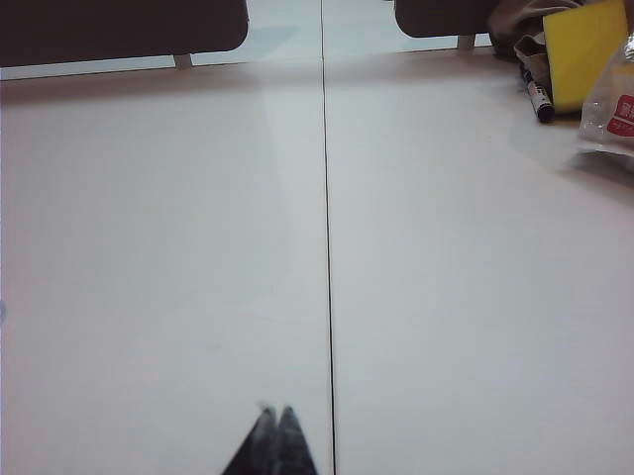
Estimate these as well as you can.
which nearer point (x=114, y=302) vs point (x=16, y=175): Point (x=114, y=302)
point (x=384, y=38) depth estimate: 71.6 cm
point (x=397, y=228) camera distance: 32.8 cm
